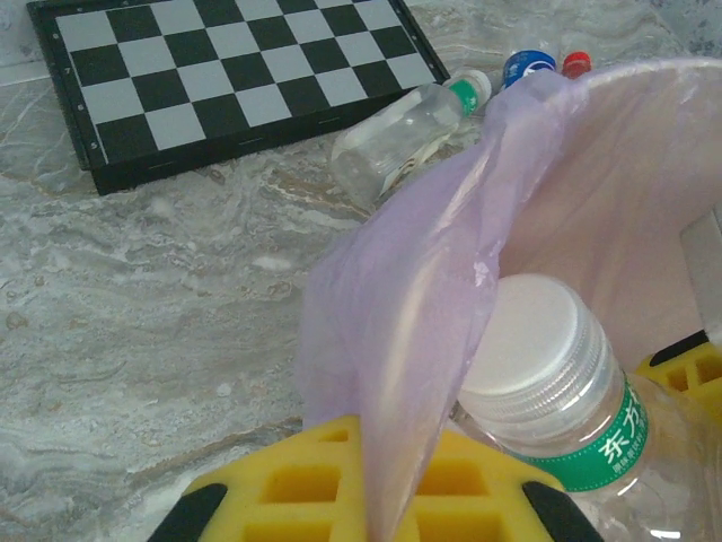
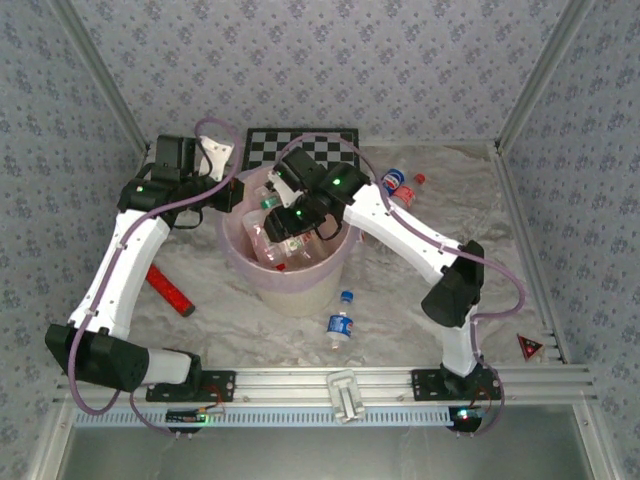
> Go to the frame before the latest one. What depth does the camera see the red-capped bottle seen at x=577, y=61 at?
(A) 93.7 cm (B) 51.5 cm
(B) 51.5 cm
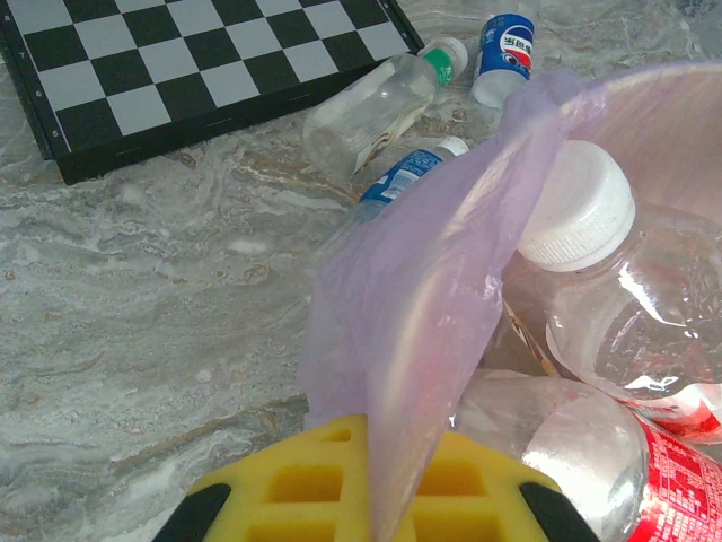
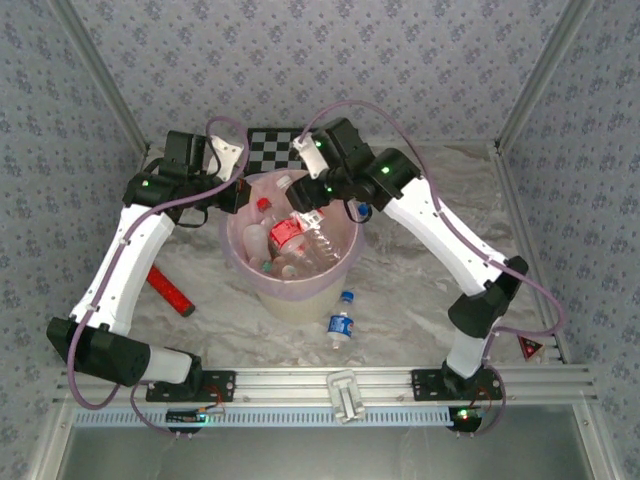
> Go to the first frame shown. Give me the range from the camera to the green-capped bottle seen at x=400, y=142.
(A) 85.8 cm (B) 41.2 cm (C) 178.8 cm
(B) 41.2 cm
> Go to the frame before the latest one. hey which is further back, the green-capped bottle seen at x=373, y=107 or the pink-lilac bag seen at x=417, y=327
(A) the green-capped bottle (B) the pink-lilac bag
(A) the green-capped bottle
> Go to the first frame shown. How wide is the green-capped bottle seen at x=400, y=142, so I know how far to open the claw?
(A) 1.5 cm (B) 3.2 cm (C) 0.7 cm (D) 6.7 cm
(D) 6.7 cm
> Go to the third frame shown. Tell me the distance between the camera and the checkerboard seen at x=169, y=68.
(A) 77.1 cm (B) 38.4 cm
(B) 38.4 cm
